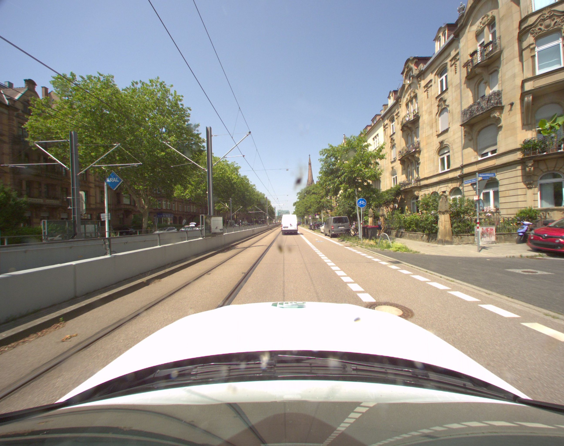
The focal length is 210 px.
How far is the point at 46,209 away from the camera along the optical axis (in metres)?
27.0

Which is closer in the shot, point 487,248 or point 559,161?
point 487,248

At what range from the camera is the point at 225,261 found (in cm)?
885

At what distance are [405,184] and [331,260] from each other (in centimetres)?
2152

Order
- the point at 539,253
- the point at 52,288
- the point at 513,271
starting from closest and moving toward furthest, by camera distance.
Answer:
the point at 52,288 → the point at 513,271 → the point at 539,253

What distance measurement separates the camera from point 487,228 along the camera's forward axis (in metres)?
11.1

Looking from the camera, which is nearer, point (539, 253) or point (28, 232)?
point (539, 253)

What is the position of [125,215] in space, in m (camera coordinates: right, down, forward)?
(-31.50, -1.28, 41.55)

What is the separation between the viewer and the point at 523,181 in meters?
12.8

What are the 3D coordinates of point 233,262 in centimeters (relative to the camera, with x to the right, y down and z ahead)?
(-213, 162, 853)

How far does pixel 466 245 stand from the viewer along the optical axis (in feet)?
36.4

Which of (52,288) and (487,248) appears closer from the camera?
(52,288)

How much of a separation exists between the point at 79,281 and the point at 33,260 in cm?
978

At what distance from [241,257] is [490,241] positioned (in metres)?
12.9

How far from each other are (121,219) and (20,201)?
19.8 metres

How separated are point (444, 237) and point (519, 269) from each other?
5313 millimetres

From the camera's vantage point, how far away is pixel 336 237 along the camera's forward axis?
795 inches

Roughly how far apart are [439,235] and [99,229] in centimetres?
2098

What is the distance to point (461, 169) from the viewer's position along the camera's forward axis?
1730 cm

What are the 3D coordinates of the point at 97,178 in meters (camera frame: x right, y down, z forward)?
(-27.38, -6.13, 30.60)

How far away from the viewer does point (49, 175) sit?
27538 millimetres

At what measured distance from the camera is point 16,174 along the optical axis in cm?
2478

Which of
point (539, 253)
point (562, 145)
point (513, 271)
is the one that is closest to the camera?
point (513, 271)
